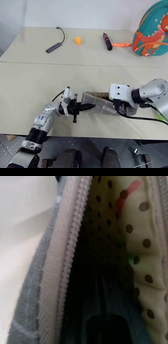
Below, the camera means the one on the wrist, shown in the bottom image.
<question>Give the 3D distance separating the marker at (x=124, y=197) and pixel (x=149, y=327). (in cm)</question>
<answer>That's roughly 6.0 centimeters.</answer>
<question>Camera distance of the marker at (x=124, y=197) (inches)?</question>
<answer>About 2.4 inches.</answer>
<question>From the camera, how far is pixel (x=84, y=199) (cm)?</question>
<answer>Roughly 5.5 centimeters from the viewpoint.</answer>
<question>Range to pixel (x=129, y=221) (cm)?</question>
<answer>Roughly 6.4 centimeters.</answer>
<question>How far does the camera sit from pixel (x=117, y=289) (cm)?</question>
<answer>It's 6.7 centimeters away.</answer>
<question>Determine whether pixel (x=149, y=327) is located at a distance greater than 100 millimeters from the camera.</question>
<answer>No</answer>
